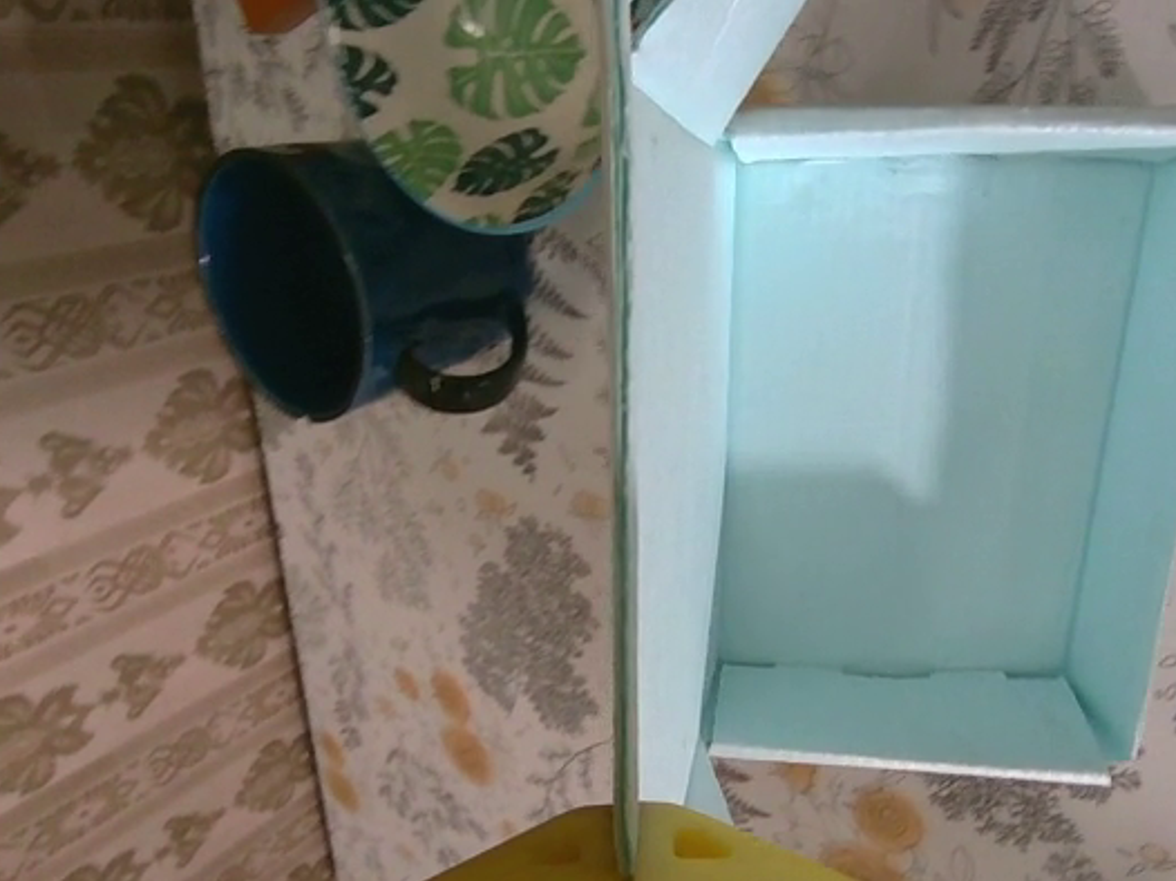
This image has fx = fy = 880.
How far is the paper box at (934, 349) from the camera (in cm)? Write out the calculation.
Actual span ≈ 15.2 cm
Edges: (925, 767), (940, 112)
Apparent span = √((940 - 925)² + (767 - 112)²) = 655 px
Depth = focal length × actual span / apparent span = 880 × 15.2 / 655 = 20.4 cm
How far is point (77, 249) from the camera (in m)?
0.394
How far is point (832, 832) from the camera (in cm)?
35.6
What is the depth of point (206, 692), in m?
0.553
